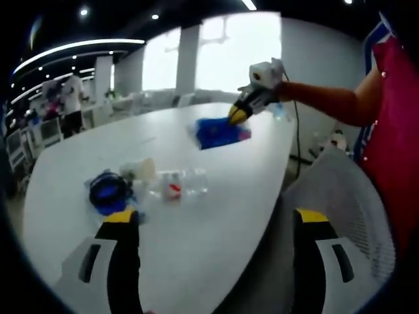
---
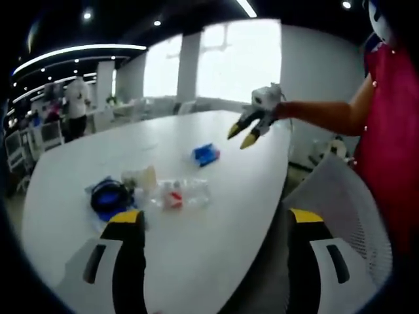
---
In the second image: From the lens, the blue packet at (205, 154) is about 21 in away.
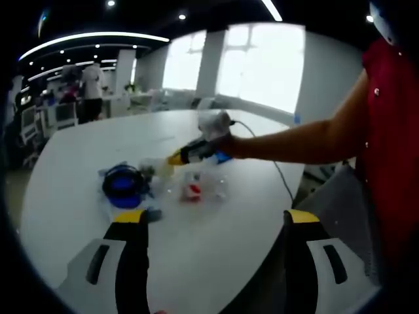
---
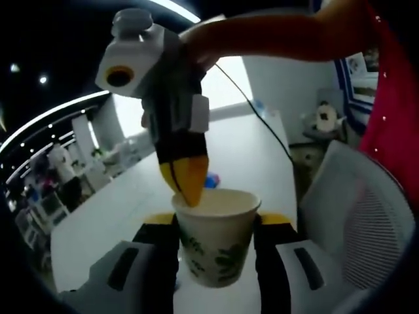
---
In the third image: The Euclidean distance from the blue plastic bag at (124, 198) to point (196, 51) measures 152 in.
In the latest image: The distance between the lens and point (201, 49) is 5 in.
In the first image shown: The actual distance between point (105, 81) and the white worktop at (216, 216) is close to 242 in.
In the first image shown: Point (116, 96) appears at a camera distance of 99 in.
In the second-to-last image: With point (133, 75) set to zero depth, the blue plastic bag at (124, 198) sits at -178 in.
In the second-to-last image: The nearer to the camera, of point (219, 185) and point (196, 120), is point (219, 185).
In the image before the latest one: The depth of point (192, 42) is 115 in.
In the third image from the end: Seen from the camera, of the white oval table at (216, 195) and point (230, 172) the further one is point (230, 172).
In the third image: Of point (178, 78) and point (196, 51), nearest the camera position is point (196, 51).
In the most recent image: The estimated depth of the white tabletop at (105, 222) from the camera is 16 in.
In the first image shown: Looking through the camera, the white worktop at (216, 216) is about 11 in away.
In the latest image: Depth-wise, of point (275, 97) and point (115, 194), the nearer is point (115, 194).
